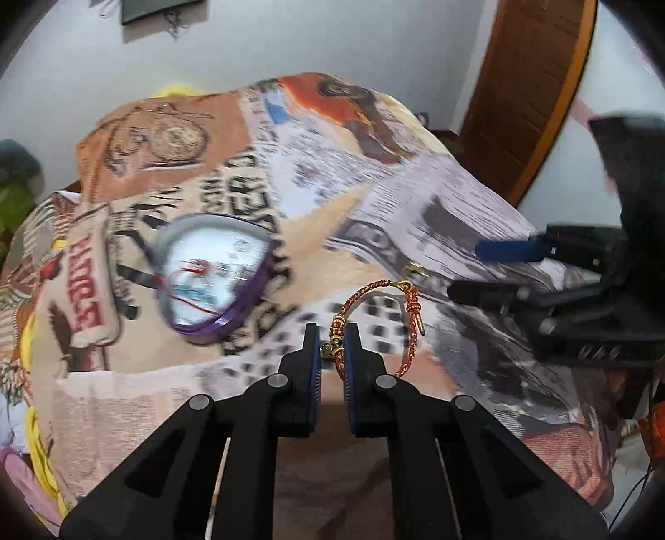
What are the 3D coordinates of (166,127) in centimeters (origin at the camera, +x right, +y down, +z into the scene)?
(-33.0, -28.2, 37.0)

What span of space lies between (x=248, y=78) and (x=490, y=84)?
169.4 cm

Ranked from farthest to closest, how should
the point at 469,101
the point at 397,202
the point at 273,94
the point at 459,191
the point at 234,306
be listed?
the point at 469,101 → the point at 273,94 → the point at 459,191 → the point at 397,202 → the point at 234,306

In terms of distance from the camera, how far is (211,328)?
0.505 feet

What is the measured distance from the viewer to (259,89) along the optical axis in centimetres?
57.6

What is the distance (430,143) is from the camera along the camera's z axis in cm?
48.4

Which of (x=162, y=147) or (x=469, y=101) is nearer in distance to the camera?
(x=162, y=147)

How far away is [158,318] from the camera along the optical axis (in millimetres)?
170

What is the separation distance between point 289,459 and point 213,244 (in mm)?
162

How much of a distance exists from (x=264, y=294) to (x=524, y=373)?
19.4cm

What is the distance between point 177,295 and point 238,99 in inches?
24.84

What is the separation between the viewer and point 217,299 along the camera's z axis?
16.2cm

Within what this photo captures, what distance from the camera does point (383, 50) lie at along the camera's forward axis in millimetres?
1092

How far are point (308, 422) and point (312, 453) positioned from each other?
5.2 centimetres

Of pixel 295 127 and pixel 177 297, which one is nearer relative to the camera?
pixel 177 297

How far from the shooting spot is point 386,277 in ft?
0.562

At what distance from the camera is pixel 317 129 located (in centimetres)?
37.2

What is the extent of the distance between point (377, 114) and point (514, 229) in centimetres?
42.5

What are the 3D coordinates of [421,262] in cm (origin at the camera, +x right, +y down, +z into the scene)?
(6.9, -0.6, 19.0)

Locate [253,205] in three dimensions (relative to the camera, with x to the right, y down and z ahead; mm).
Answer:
(-79, -64, 241)

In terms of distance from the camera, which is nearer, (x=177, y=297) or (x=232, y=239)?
(x=177, y=297)

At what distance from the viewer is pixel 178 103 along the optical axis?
426mm

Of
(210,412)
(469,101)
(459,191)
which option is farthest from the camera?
(469,101)
